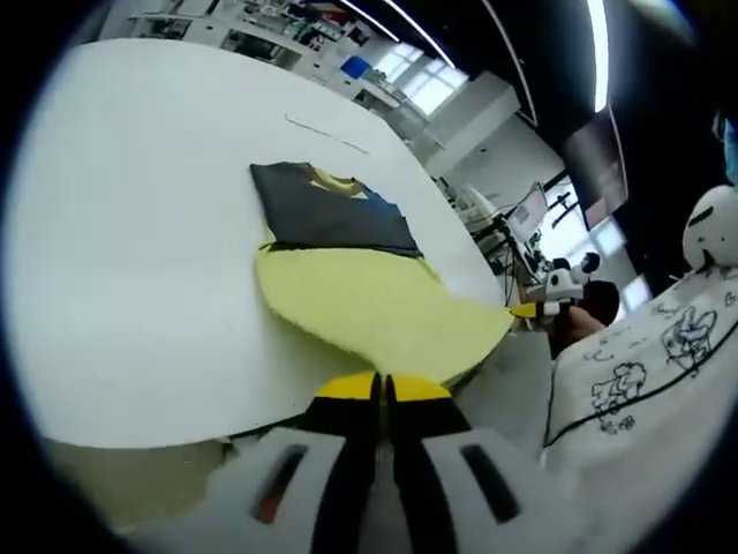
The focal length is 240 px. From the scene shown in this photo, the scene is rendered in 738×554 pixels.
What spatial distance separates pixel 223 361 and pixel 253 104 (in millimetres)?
570

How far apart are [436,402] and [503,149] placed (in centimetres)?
561.4

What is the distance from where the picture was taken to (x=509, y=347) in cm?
36.4

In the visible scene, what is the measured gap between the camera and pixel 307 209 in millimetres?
342

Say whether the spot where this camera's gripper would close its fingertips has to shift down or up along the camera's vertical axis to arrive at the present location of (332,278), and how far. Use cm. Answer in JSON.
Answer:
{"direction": "up", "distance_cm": 4.2}

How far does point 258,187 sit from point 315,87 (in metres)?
0.899

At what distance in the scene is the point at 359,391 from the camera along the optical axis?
0.095 m

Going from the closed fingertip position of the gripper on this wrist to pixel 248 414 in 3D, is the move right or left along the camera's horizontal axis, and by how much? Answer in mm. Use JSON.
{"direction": "left", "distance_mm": 107}

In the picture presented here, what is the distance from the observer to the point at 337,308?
260mm

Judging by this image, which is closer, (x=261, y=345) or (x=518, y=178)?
(x=261, y=345)

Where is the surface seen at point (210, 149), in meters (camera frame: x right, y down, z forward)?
(-0.262, -0.189, 0.271)

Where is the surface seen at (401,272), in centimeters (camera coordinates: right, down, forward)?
(3.6, 0.2, 39.6)

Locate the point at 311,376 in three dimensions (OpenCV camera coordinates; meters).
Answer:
(-0.067, 0.104, 0.218)

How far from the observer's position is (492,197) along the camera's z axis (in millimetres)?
3325

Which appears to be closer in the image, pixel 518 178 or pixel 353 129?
pixel 353 129

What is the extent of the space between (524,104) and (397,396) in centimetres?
553.9

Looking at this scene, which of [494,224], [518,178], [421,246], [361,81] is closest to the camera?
[421,246]

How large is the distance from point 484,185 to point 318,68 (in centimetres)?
404.2

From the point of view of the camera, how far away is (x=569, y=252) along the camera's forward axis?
11.884ft

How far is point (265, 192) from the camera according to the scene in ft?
0.985

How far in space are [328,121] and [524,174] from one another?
4.880m

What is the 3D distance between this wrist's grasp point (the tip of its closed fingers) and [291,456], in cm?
7.7

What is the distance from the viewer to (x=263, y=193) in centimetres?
29.8

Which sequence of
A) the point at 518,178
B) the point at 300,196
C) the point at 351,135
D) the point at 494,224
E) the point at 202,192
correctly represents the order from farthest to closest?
1. the point at 518,178
2. the point at 494,224
3. the point at 351,135
4. the point at 300,196
5. the point at 202,192

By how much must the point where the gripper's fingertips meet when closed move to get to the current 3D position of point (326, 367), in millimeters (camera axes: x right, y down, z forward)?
(-53, 50, 112)

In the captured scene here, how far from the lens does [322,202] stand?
37.8cm
